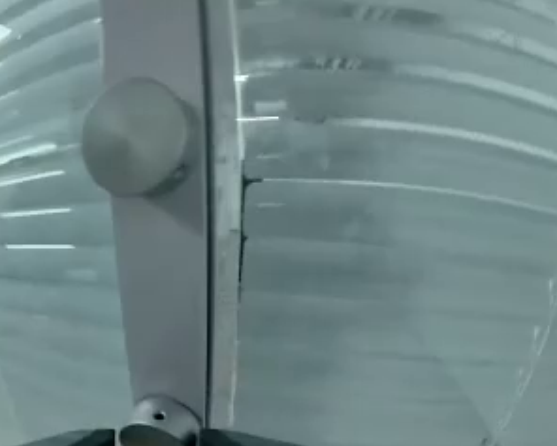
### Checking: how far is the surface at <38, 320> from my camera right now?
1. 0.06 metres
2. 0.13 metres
2

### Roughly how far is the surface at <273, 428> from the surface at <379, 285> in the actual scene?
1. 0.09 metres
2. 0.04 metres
1

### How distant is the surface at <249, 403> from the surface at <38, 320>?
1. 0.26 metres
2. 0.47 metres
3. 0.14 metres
3

